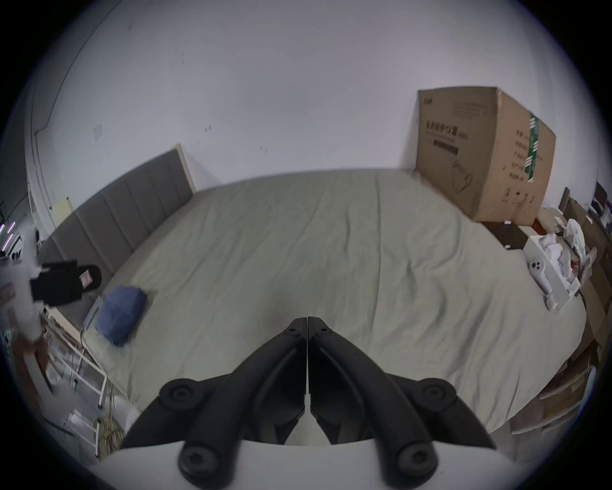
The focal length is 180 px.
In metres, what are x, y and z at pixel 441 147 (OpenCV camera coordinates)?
(0.631, -0.451, 0.603)

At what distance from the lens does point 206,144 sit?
0.94m

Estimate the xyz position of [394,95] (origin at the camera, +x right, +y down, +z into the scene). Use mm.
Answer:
(482, -811, 680)

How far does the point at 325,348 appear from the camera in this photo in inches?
2.90

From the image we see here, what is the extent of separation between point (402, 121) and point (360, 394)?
116.5 cm

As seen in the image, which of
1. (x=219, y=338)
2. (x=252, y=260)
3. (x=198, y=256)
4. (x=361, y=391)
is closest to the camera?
(x=361, y=391)

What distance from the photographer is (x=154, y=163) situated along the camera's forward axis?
726mm

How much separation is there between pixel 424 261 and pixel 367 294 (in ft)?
0.58

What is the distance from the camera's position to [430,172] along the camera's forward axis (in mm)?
755

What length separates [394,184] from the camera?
73.8 centimetres

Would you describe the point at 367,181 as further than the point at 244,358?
Yes

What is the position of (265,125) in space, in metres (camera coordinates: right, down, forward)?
(-0.225, -0.680, 0.867)

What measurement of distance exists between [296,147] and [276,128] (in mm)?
168

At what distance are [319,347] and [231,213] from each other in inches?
28.49

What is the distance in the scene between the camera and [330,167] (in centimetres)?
100.3

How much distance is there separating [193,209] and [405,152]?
4.095 feet

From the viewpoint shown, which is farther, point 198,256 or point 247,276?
point 198,256

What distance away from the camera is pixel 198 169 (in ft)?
3.44

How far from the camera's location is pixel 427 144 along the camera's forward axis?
28.42 inches

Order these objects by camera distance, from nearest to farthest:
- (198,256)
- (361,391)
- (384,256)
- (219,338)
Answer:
(361,391) < (219,338) < (384,256) < (198,256)

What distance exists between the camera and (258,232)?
55.5 cm

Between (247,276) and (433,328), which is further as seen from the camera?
(247,276)

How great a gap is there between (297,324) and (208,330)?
31.3 centimetres
